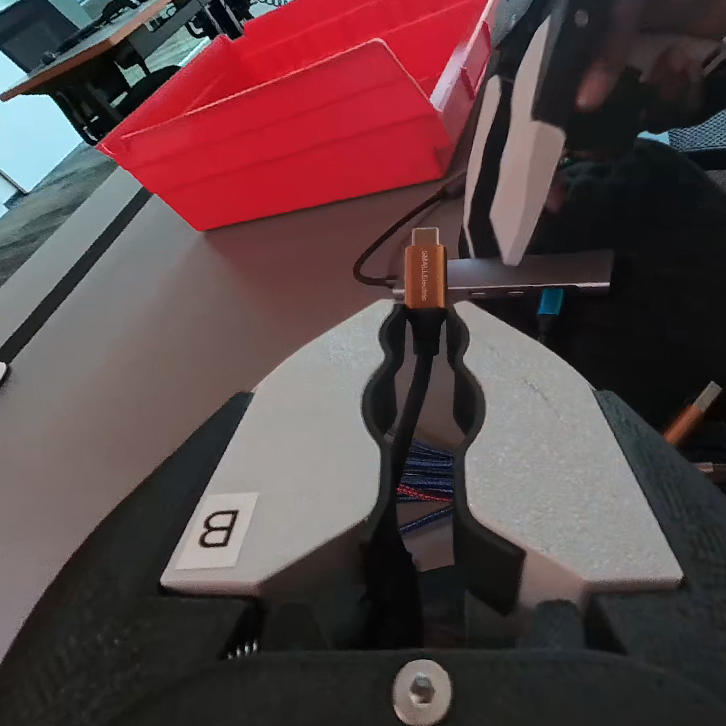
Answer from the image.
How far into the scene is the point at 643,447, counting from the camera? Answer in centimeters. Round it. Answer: 8 cm.
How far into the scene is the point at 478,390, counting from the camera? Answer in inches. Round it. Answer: 4 in.
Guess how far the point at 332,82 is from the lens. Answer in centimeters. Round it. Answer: 31 cm.
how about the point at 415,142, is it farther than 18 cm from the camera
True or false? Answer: True.
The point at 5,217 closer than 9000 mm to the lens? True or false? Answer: True.
